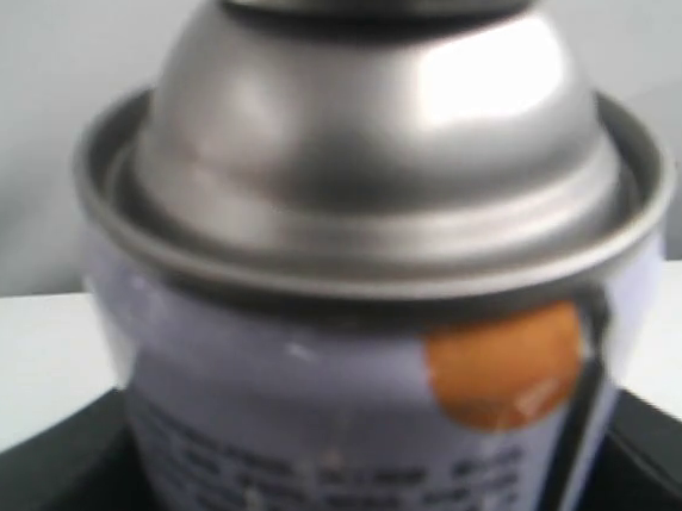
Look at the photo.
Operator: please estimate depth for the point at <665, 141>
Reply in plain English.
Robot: It's roughly 43.8 centimetres from the lens.
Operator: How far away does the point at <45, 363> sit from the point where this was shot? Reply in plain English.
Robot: I'd estimate 39.7 centimetres.
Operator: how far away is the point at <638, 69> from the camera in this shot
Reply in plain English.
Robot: The depth is 40.0 centimetres.
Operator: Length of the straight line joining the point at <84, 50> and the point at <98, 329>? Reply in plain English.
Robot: Estimated: 18.8 centimetres.
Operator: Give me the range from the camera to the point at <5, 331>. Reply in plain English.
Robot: 42.2 centimetres.
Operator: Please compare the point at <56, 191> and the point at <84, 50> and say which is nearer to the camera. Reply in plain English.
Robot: Looks like the point at <84, 50>.
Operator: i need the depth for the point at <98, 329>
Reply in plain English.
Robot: Around 41.8 centimetres.
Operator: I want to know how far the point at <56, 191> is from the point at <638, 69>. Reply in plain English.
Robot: My estimate is 43.8 centimetres.
